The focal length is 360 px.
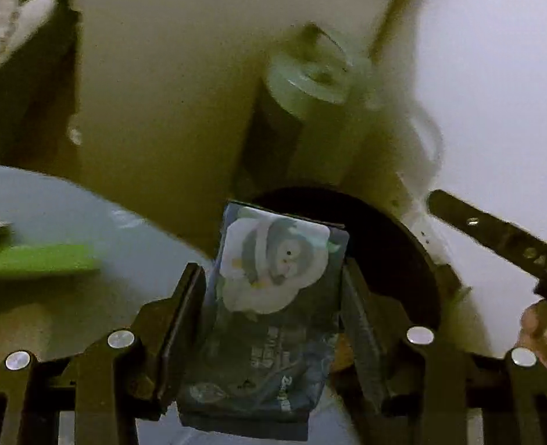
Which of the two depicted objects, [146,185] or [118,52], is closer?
[118,52]

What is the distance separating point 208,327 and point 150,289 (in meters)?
0.132

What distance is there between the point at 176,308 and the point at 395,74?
68.3 cm

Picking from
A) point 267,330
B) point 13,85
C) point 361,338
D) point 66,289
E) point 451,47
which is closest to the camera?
point 361,338

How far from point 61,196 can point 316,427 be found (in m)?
0.249

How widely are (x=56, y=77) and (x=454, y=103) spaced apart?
126.2 centimetres

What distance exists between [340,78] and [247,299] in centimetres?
44.8

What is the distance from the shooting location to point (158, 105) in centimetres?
63.8

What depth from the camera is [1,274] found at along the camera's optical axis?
0.510ft

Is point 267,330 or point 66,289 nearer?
point 267,330

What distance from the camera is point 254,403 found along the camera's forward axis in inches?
4.23

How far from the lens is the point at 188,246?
26.4cm

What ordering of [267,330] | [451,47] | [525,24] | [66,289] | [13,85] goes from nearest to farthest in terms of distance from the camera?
[267,330] < [66,289] < [525,24] < [451,47] < [13,85]

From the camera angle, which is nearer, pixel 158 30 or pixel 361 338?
pixel 361 338

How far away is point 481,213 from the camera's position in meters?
0.202

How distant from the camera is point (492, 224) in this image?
7.51 inches

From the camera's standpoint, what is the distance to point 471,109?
478 mm

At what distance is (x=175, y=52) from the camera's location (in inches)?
22.16

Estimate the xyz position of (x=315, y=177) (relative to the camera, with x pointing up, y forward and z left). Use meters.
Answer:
(0.073, 0.587, -0.069)

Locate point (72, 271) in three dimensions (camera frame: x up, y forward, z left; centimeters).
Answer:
(-3.1, 18.5, 11.7)

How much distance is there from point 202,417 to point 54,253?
15.4cm

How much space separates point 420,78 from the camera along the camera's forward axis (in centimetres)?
57.6

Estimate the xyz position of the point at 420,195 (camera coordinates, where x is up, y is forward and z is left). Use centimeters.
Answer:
(4.3, 58.6, -25.6)
